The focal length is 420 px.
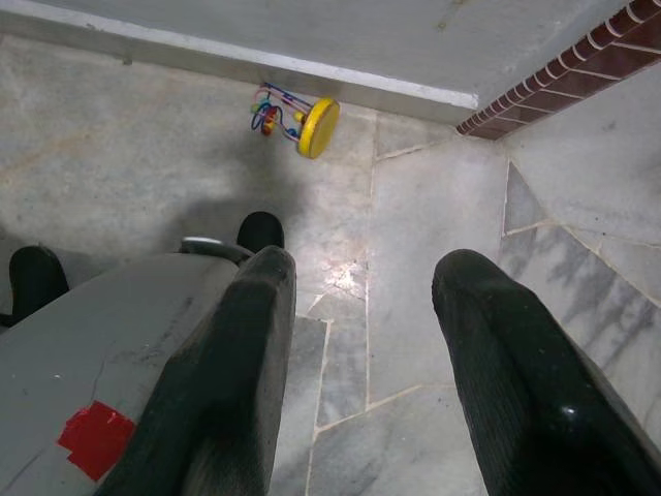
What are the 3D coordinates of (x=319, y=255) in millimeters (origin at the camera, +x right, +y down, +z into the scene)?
(-14, 18, 644)

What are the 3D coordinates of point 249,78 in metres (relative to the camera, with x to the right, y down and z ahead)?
(-0.113, -0.237, 0.595)

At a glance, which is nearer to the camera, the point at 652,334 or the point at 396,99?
the point at 396,99

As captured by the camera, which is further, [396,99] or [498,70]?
[396,99]

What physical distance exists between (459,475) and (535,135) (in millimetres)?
558

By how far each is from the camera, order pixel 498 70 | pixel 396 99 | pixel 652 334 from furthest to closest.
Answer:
1. pixel 652 334
2. pixel 396 99
3. pixel 498 70

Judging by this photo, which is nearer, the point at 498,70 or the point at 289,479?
the point at 498,70

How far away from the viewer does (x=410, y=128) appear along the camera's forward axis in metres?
0.63

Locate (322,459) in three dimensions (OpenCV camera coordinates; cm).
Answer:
(-0.9, 34.5, 66.6)

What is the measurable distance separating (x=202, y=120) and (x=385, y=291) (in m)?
0.38

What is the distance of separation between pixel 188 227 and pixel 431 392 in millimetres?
462

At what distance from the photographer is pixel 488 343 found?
0.07m

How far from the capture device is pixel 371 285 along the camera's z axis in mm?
659

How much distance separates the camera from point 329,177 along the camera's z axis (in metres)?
0.63

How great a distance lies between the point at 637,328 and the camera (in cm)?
67.9

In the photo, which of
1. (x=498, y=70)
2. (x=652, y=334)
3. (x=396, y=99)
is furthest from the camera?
(x=652, y=334)

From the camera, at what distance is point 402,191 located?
2.091ft

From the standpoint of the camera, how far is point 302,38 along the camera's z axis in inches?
18.49

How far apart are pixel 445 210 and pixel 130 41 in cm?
50.1

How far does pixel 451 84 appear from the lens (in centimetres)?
52.6

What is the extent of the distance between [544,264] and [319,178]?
0.38m

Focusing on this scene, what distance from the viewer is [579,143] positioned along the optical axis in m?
0.65

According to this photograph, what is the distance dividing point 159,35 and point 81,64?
0.597ft
